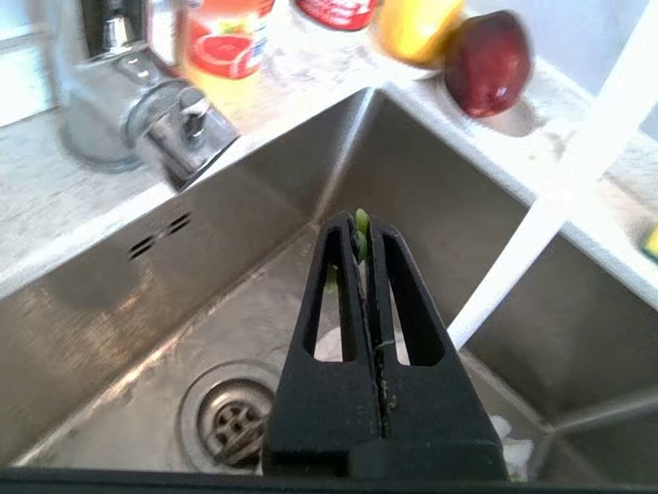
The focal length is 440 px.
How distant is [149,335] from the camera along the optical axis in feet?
1.364

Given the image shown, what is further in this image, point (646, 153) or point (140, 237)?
point (646, 153)

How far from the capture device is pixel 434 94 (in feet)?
1.480

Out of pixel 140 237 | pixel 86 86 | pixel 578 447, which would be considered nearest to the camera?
pixel 86 86

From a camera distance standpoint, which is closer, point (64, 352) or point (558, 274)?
point (64, 352)

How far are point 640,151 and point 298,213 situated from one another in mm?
371

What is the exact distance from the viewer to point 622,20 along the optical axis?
41.5cm

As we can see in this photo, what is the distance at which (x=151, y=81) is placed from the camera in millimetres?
218

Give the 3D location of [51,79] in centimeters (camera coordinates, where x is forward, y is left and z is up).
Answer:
(27.3, 17.6, 10.6)

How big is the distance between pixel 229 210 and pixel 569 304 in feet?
1.187

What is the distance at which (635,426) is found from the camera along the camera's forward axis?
471 mm

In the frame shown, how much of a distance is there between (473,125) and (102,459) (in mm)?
461

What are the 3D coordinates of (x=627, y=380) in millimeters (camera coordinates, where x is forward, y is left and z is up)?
(470, -316, -141)

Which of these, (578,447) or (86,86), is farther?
(578,447)

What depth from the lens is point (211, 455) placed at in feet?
1.369

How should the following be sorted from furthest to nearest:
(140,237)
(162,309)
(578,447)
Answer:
(578,447), (162,309), (140,237)

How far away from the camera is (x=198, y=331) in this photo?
1.568 ft

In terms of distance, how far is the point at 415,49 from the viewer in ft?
1.461

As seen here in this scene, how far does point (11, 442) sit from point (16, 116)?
0.827ft

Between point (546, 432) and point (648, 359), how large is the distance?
0.532 feet

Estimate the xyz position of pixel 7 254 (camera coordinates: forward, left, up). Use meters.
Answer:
(0.226, 0.169, -0.004)

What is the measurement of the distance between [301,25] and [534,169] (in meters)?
0.264

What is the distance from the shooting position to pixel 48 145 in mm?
271
